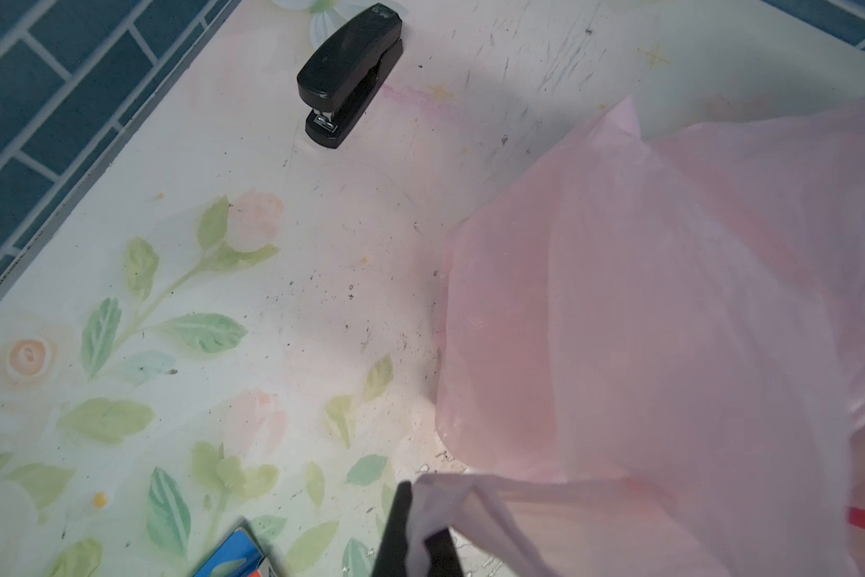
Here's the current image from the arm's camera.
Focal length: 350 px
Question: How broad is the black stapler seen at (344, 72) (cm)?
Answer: 5.3 centimetres

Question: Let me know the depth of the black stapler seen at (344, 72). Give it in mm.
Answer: 239 millimetres

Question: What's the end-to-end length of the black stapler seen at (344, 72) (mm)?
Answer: 106 millimetres

